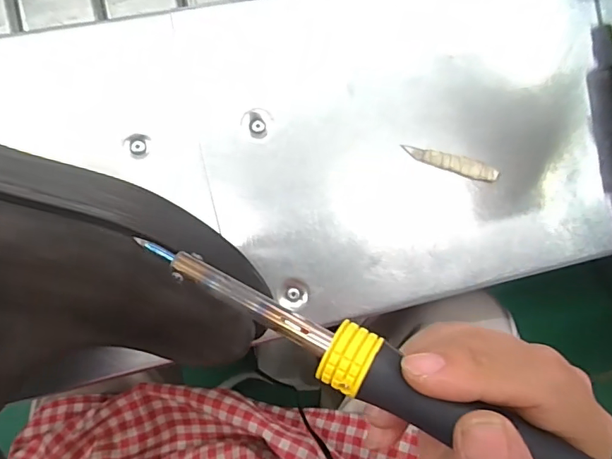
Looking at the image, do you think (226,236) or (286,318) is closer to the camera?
(286,318)

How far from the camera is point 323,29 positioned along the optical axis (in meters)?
0.38

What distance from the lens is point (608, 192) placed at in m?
0.40

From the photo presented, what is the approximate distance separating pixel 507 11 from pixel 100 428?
52.2 centimetres

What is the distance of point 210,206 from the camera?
0.34 m

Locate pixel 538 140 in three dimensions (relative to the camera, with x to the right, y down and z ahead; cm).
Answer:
(18.6, -7.0, 38.7)

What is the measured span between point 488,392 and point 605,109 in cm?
34.8

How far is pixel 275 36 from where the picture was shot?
1.211ft

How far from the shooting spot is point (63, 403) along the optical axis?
50.1 centimetres

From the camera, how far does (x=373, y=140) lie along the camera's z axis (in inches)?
14.37

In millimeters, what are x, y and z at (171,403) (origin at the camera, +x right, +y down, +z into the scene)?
(-133, 172, 465)

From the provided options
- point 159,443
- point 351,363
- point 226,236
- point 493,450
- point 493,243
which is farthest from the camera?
point 159,443

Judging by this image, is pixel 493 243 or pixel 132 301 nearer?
pixel 132 301

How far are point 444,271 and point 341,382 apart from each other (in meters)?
0.22

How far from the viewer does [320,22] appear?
379 mm

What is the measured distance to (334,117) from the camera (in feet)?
1.19

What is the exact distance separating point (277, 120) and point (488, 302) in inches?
10.88

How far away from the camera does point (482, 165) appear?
370 millimetres

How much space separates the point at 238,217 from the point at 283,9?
167 mm

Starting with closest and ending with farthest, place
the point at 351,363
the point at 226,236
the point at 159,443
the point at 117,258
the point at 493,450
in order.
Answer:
the point at 493,450, the point at 351,363, the point at 117,258, the point at 226,236, the point at 159,443

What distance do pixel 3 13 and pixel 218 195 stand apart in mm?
226

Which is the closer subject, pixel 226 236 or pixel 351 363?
pixel 351 363

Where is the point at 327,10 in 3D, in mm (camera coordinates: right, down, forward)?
(17, -172, 382)
